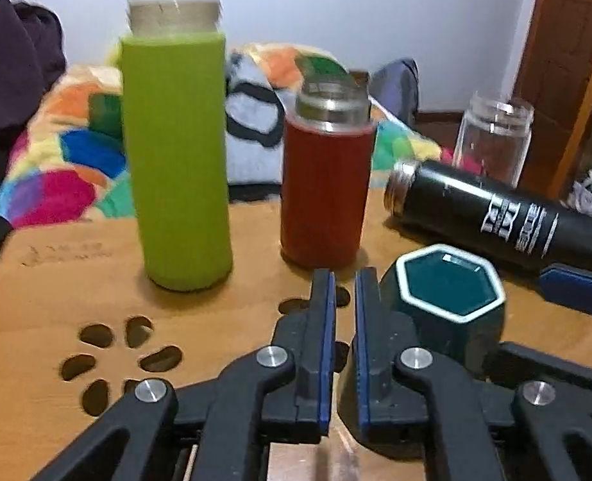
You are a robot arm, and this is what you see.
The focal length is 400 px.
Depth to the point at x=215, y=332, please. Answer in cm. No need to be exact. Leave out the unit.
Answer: 24
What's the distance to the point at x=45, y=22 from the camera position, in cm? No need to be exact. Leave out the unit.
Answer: 72
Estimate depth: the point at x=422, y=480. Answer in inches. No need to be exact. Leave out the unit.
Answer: 6
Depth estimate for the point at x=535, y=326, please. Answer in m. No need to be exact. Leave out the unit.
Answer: 0.24
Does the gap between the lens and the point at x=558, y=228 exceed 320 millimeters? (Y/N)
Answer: N
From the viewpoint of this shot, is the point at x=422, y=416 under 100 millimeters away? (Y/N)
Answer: Y
